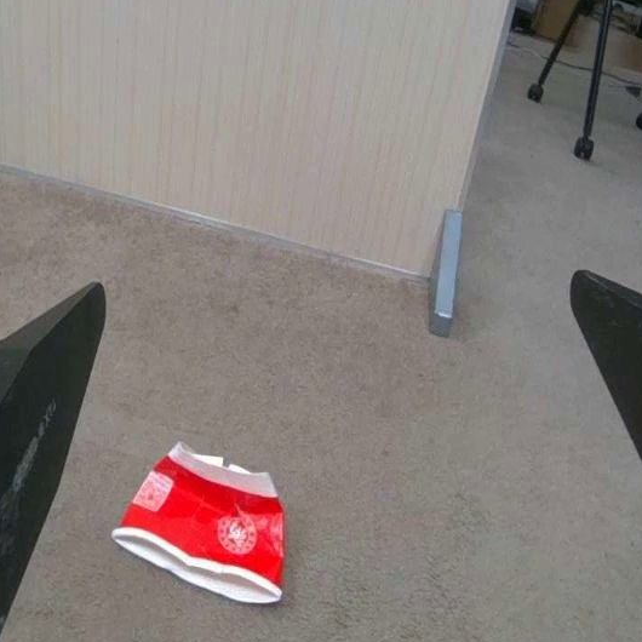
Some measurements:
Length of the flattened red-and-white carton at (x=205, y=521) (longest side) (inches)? 6.1 in.
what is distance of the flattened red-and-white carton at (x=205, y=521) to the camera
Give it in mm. 583 mm.
